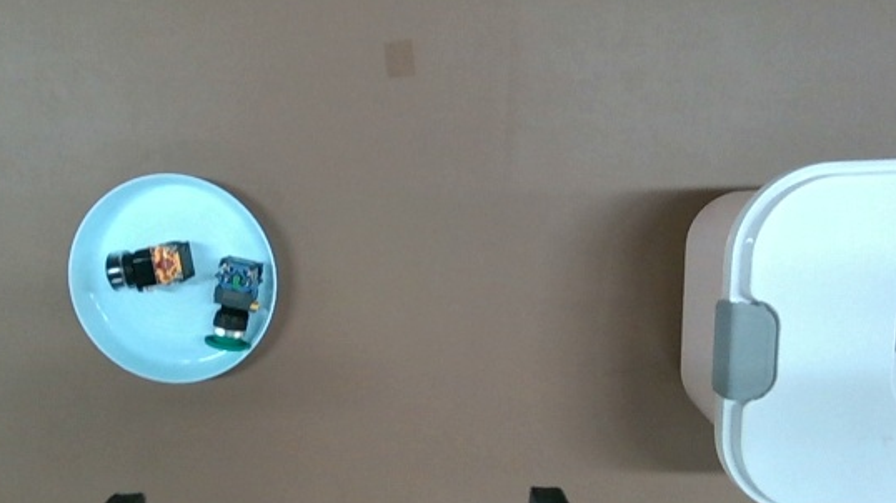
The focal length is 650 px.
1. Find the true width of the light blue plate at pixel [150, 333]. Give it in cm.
18.1 cm
